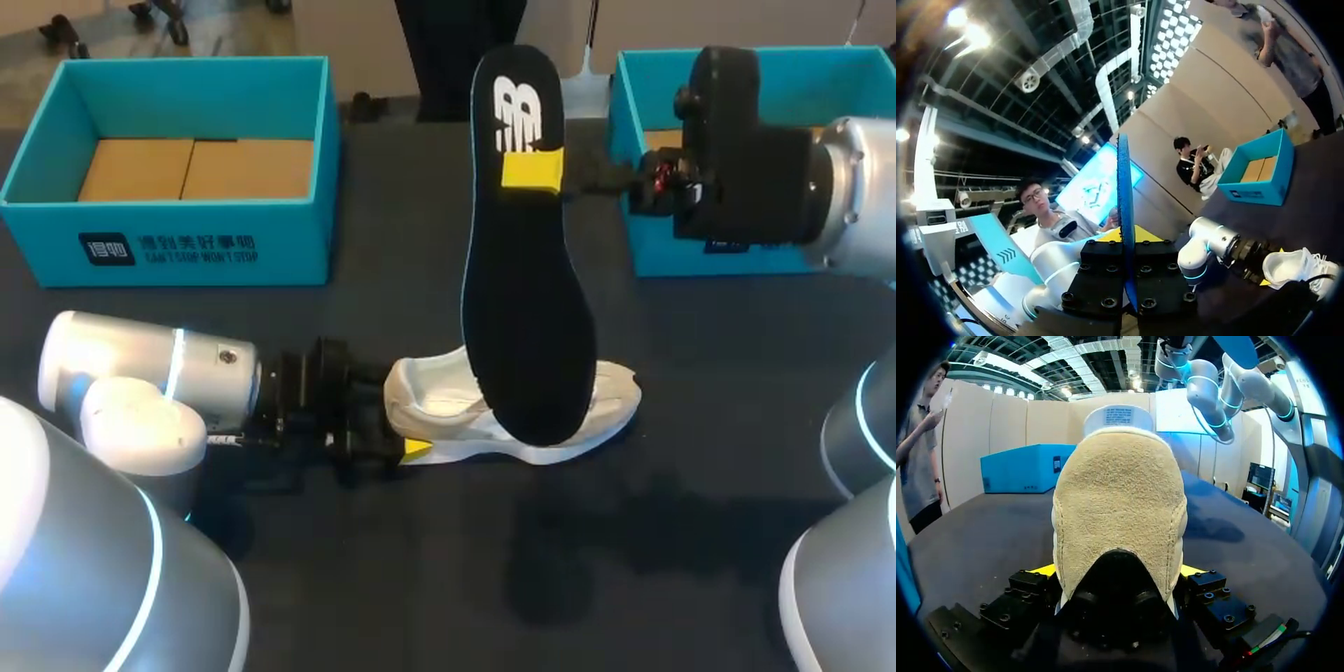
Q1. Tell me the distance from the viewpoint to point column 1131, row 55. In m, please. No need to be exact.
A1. 4.8

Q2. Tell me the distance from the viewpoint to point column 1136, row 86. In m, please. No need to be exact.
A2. 6.8

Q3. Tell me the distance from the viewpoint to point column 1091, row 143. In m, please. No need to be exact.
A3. 7.9

